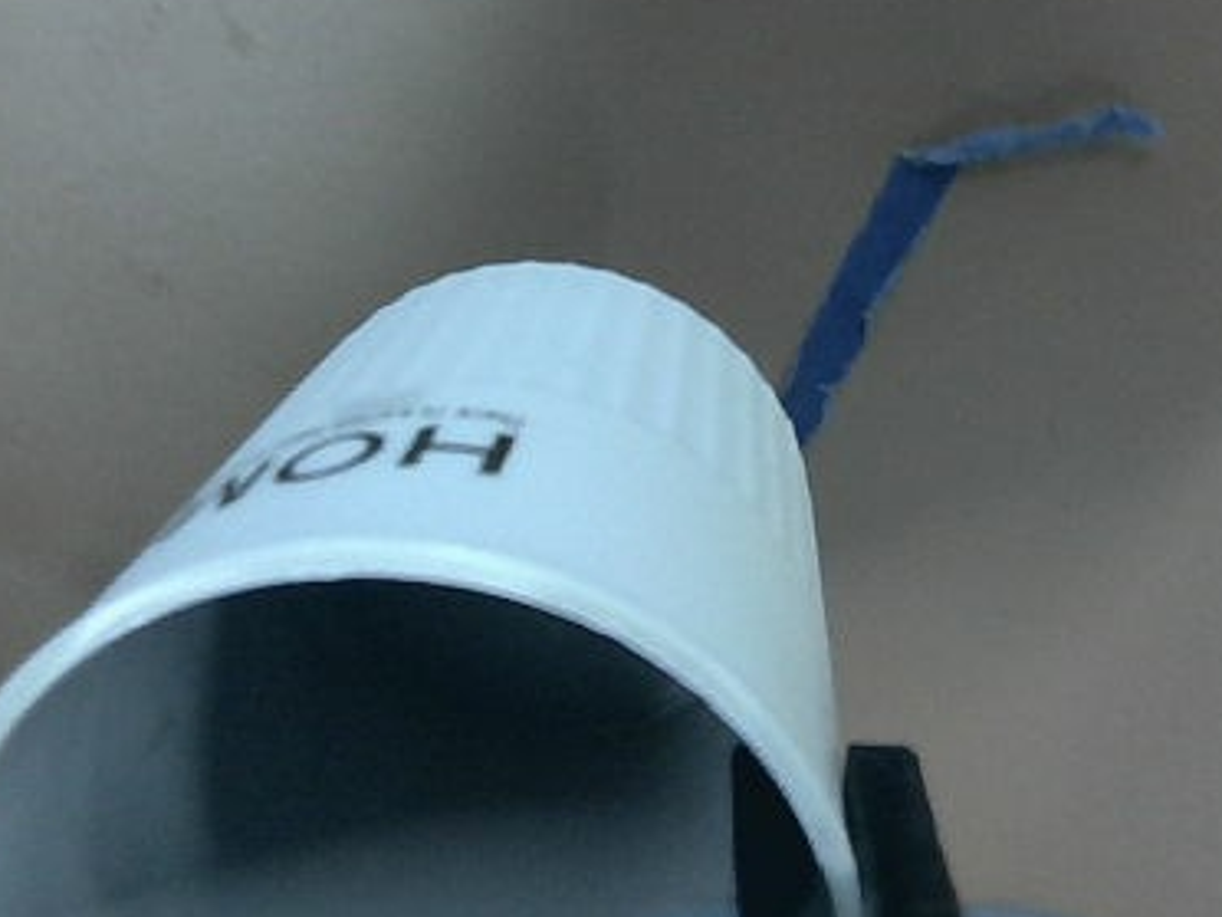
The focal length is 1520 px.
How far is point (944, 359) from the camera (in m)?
0.26
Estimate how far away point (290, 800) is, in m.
0.19
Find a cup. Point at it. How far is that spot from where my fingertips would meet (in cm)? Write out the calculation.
Where the fingertips would meet: at (819, 844), depth ~ 16.0 cm
Cup: at (418, 695), depth ~ 21.7 cm
Ahead = object depth - fingertip depth = 21.7 - 16.0 = 5.7 cm
Right of the fingertips ~ -5.3 cm
Down from the fingertips ~ -0.1 cm
Distance = sqrt(ahead**2 + right**2 + down**2) = sqrt(5.7**2 + (-5.3)**2 + (-0.1)**2) = 7.8 cm
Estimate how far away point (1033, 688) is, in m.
0.27
